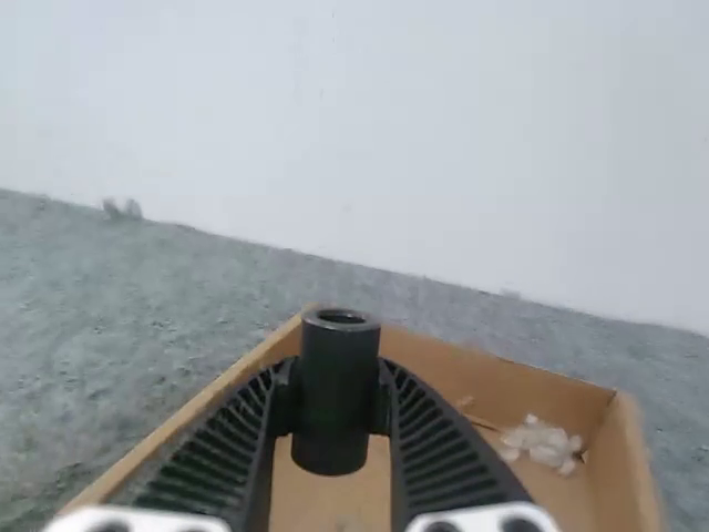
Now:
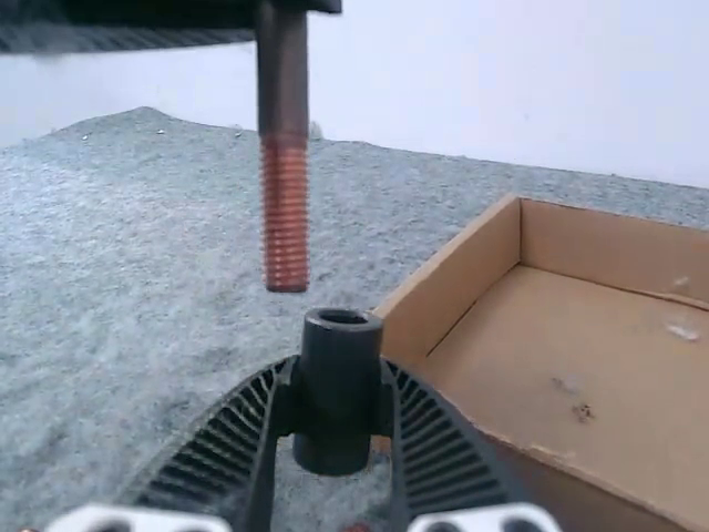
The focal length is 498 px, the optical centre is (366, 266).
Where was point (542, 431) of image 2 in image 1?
out of view
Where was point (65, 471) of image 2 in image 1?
out of view
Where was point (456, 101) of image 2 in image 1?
[283, 195]
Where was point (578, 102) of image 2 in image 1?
[393, 209]
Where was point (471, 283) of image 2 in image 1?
hidden
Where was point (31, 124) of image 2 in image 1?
out of view
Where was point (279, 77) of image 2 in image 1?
moved
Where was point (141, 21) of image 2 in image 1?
moved
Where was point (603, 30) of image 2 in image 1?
[411, 149]
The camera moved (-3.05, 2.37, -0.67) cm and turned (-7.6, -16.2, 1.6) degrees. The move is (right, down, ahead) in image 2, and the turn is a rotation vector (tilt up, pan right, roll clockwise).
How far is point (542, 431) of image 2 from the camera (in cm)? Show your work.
Same point in image 1: out of view, so can't triangulate
Depth by eye: about 18.0 cm
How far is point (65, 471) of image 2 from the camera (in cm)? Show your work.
Same point in image 1: out of view, so can't triangulate
Depth by eye: about 17.8 cm
